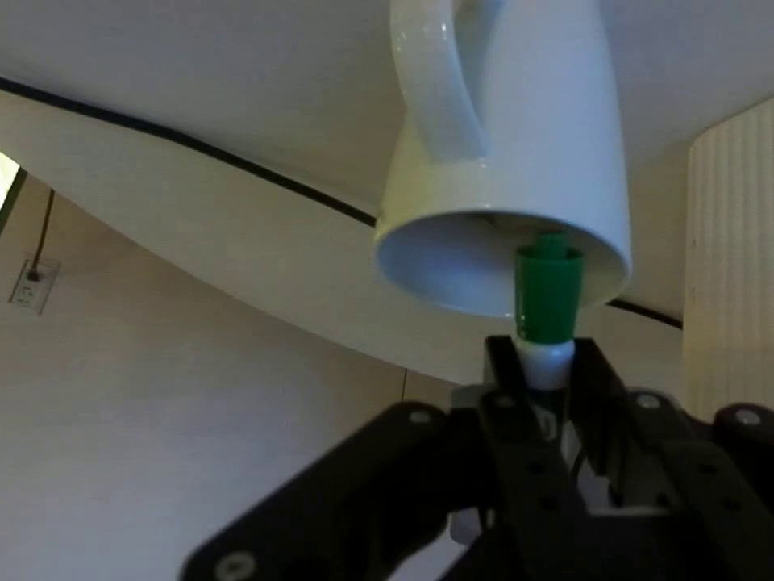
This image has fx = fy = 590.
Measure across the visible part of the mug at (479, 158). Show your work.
True span ≈ 7.3 cm
Opposite edges: (393, 158), (623, 158)
Apparent span = 623 - 393 = 230 px
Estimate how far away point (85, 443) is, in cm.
139.1
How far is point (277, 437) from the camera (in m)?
1.585
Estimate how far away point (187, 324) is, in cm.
155.2
